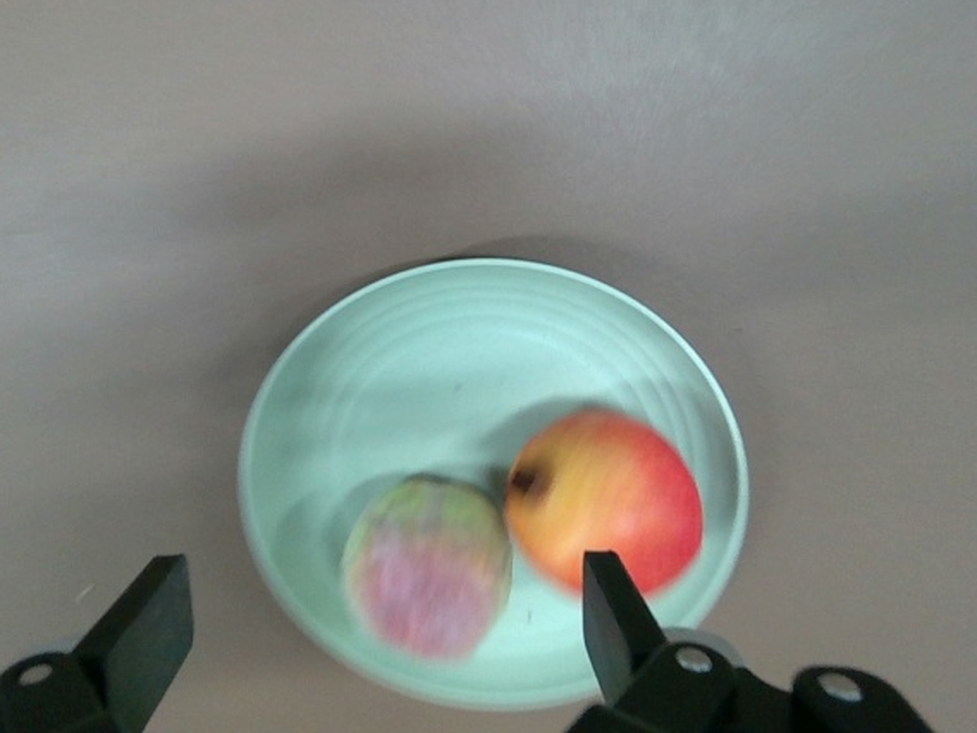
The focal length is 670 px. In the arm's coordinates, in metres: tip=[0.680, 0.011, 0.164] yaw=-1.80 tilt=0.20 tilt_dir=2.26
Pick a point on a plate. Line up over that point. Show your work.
Plate: pixel (429, 372)
Going straight down, the gripper lands at: (444, 361)
Offset right in the picture ≈ -0.007 m
Offset up in the picture ≈ -0.006 m
Picture right, in the arm's axes = (cos(yaw), sin(yaw)) = (cos(-1.80), sin(-1.80)) = (-0.227, -0.974)
Picture up, in the arm's axes = (-sin(yaw), cos(yaw)) = (0.974, -0.227)
Move = offset right × picture right + offset up × picture up = -0.007 × (-0.227, -0.974) + (-0.006) × (0.974, -0.227) = (-0.004, 0.008) m
Target = tip + move = (0.680, 0.011) + (-0.004, 0.008) = (0.676, 0.019) m
Distance to move = √((-0.004)² + 0.008²) = 0.009 m
Lined up before moving (within 0.02 m)? 0.009 < 0.02, so yes
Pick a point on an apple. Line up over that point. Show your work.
Apple: pixel (596, 482)
Going straight down, the gripper lands at: (444, 361)
Offset right in the picture ≈ 0.064 m
Offset up in the picture ≈ -0.027 m
Picture right, in the arm's axes = (cos(yaw), sin(yaw)) = (cos(-1.80), sin(-1.80)) = (-0.227, -0.974)
Picture up, in the arm's axes = (-sin(yaw), cos(yaw)) = (0.974, -0.227)
Move = offset right × picture right + offset up × picture up = 0.064 × (-0.227, -0.974) + (-0.027) × (0.974, -0.227) = (-0.041, -0.056) m
Target = tip + move = (0.680, 0.011) + (-0.041, -0.056) = (0.639, -0.045) m
Distance to move = √((-0.041)² + (-0.056)²) = 0.069 m
Lined up before moving (within 0.02 m)? 0.069 ≥ 0.02, so no
